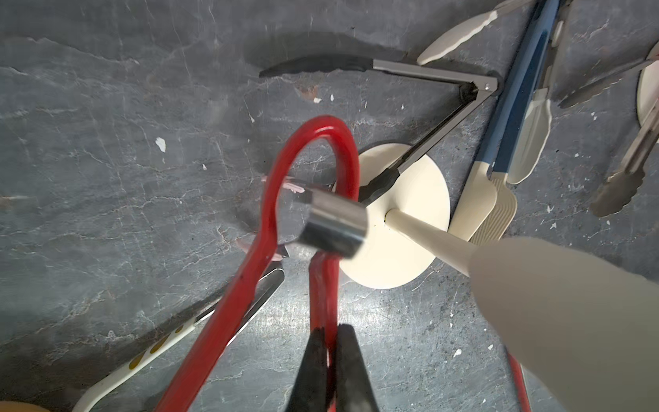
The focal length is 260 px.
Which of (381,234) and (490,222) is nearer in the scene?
(381,234)

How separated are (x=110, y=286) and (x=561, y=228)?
19.59 inches

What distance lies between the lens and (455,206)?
0.290m

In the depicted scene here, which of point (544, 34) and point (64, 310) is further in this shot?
point (544, 34)

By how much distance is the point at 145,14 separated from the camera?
18.5cm

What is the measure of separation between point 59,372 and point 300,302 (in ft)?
0.615

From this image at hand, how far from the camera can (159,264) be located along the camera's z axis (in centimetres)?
21.5

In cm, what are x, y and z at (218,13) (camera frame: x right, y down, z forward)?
(-8.5, -13.8, 19.7)

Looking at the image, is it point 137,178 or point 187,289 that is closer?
point 137,178

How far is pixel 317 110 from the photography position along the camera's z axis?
9.07 inches

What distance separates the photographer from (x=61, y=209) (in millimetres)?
191

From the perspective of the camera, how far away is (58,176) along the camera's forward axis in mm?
187

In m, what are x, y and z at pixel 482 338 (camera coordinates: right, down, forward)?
(0.192, 0.154, 0.336)

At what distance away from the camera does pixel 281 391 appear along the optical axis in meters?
0.266

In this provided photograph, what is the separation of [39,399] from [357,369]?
10.99 inches

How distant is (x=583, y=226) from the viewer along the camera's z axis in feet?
1.184

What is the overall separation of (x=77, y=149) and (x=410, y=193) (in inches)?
10.77

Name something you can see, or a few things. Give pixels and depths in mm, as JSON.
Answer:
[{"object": "cream hook-topped stand rack", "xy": [403, 255], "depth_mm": 276}]
